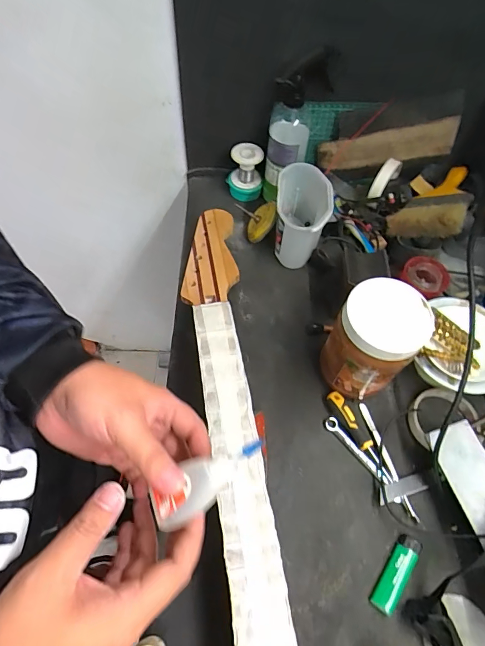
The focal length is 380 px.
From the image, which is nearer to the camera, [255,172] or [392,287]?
[392,287]

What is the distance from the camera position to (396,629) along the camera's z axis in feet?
1.31

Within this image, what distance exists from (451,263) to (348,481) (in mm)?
380

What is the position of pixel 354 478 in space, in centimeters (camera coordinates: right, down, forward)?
(13.7, 19.2, 47.3)

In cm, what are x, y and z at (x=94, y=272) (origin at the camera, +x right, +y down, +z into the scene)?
(-37.0, -12.5, 95.9)

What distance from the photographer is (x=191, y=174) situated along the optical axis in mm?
729

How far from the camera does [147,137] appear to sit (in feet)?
2.25

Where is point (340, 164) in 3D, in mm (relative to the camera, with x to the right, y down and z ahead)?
(173, -280, 679)

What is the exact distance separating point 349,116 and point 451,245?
0.26m

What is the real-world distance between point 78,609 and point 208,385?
248mm

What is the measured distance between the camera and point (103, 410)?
0.26 m

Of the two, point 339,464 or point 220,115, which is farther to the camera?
point 220,115

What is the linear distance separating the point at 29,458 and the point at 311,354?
38.3cm

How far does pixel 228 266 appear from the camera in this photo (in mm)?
530

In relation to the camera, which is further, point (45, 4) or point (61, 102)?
point (61, 102)

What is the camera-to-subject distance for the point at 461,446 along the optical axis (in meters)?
0.44

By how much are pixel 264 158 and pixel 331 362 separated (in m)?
0.38

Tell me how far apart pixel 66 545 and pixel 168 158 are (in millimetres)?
656

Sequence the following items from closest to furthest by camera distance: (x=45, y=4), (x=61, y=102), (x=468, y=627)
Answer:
(x=468, y=627) < (x=45, y=4) < (x=61, y=102)

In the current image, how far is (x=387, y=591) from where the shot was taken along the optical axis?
40.7 centimetres

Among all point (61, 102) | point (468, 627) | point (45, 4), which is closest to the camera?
point (468, 627)

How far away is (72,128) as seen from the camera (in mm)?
691

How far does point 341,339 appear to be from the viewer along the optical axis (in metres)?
0.44
